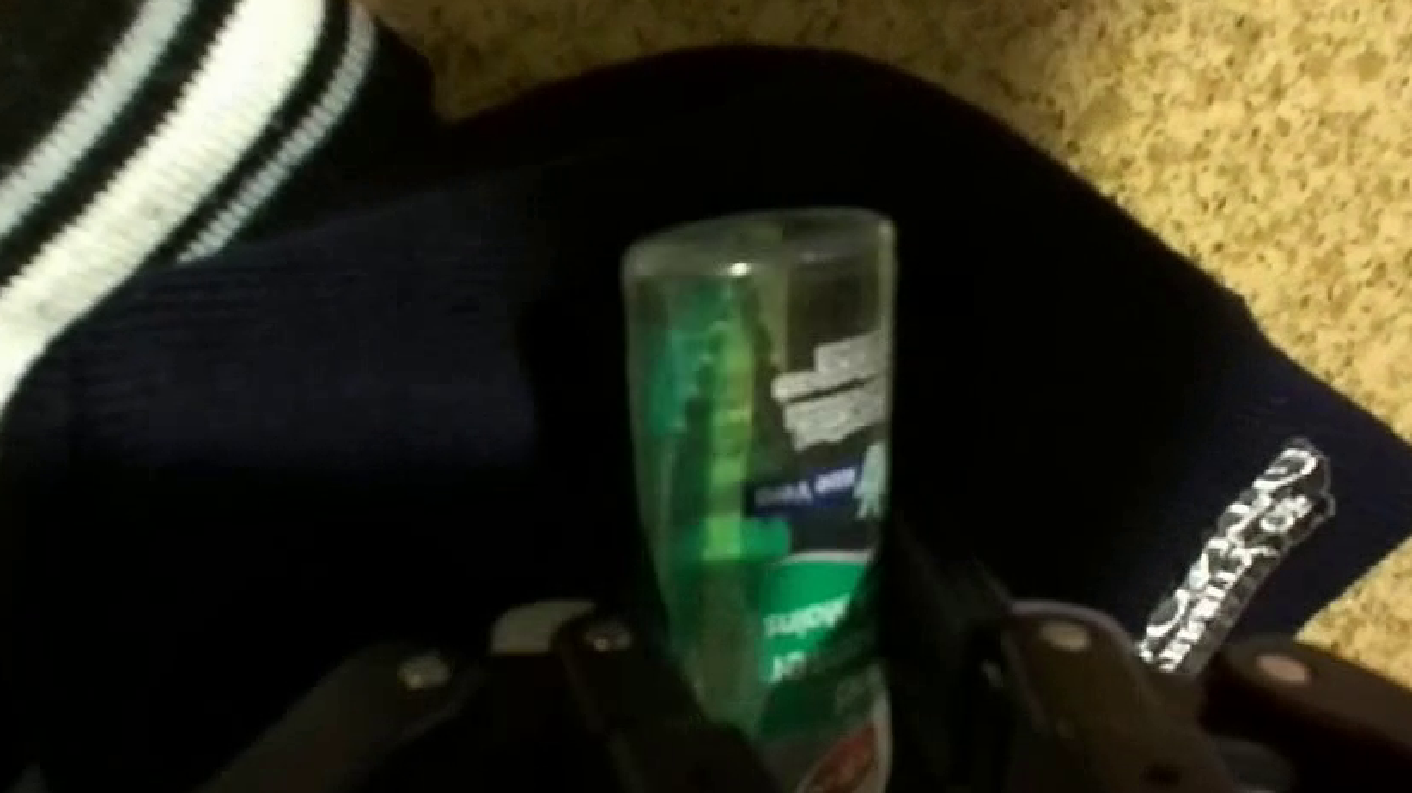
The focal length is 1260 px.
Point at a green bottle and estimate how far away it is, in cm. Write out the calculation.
Pixel: (748, 421)
Edge pixels: (643, 532), (880, 532)
Size in pixels = 880 − 643 = 237 px
Actual size ≈ 2.8 cm
Depth = focal length × actual size / size in pixels = 1260 × 2.8 / 237 = 14.9 cm
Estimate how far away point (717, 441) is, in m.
0.144
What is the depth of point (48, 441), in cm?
17.7
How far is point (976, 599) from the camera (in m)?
0.143
